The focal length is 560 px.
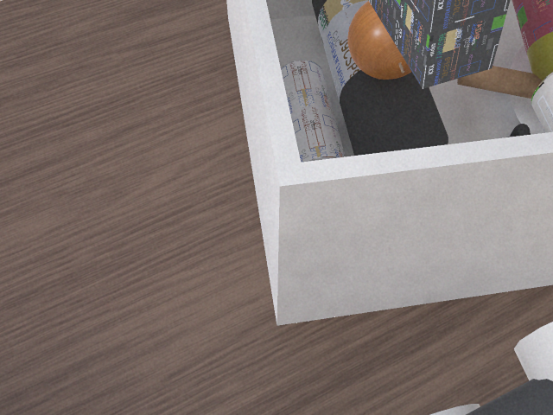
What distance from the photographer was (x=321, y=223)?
0.341 meters

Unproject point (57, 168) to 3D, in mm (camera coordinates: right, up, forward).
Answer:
(-224, 40, 572)

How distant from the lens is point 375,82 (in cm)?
51.9

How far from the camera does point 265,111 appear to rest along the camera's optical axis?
1.071ft

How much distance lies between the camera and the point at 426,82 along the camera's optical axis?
0.401 meters

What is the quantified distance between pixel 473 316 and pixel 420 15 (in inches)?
10.53

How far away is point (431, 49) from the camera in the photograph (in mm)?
375

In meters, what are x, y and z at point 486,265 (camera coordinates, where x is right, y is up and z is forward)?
(0.167, -0.046, 0.442)

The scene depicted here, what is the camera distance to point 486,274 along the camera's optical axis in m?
0.459

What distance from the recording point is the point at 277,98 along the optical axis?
1.086ft

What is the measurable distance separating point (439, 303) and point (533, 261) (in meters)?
0.089

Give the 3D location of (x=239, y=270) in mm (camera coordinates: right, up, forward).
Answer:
(-34, -58, 514)

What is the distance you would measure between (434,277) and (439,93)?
26.2cm

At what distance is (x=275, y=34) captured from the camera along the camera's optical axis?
2.206 feet

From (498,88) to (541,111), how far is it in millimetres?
98

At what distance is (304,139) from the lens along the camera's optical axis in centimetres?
52.6
